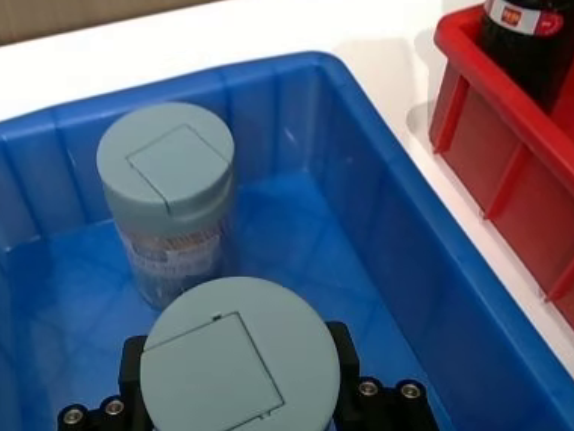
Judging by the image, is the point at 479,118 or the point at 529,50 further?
the point at 479,118

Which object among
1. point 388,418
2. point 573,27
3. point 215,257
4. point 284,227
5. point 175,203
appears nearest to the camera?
point 388,418

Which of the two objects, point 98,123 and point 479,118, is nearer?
point 98,123

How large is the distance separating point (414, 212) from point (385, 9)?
0.241 metres

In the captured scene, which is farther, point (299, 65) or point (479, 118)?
point (479, 118)

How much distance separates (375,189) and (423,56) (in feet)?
0.572

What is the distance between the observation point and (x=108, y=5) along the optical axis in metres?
0.374

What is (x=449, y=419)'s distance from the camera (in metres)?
0.230

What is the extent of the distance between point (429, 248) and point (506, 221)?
0.092 metres

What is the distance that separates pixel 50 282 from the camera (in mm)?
251

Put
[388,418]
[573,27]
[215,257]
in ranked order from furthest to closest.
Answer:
[573,27] → [215,257] → [388,418]

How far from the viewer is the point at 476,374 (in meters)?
0.202

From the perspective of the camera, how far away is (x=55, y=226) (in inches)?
10.28

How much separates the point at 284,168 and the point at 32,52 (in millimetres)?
193

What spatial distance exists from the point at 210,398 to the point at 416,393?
0.053m

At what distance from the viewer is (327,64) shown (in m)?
0.252

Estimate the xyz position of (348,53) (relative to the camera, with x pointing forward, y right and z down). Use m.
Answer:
(0.373, 0.038, -0.102)

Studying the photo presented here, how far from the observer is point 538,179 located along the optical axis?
25.2cm

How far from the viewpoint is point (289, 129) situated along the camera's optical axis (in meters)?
0.275

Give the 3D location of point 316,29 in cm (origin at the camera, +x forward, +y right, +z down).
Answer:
(38.8, 1.9, -12.3)

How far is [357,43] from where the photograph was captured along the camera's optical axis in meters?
0.381

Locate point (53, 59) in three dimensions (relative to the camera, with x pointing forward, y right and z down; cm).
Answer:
(35.6, -14.7, -9.8)

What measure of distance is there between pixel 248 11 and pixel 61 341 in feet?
0.846
